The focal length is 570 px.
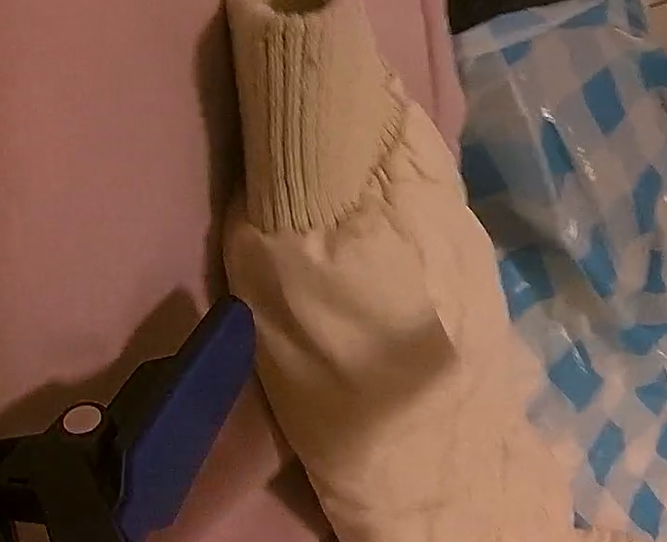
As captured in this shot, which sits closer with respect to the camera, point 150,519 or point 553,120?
point 150,519

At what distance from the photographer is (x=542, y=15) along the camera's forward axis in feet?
1.200

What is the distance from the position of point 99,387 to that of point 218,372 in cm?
3.1

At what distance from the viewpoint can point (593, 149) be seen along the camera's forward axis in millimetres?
432

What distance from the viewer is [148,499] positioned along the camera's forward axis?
81mm

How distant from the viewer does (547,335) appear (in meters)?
0.480

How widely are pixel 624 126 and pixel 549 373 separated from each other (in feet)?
0.771

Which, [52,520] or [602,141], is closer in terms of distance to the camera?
[52,520]

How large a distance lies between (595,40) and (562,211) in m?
0.157

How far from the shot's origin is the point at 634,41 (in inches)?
17.83

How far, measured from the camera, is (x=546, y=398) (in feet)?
1.527

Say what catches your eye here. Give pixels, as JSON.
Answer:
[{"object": "pink cushion", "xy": [14, 4]}]

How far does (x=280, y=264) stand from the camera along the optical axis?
0.127 metres

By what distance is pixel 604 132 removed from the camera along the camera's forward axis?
440 millimetres

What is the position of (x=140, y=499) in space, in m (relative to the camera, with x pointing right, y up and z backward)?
(-0.030, -0.035, -0.079)

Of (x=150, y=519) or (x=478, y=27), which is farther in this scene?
(x=478, y=27)

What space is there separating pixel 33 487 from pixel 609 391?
21.46 inches

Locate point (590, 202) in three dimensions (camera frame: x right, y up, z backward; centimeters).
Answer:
(21.1, 5.2, -43.4)
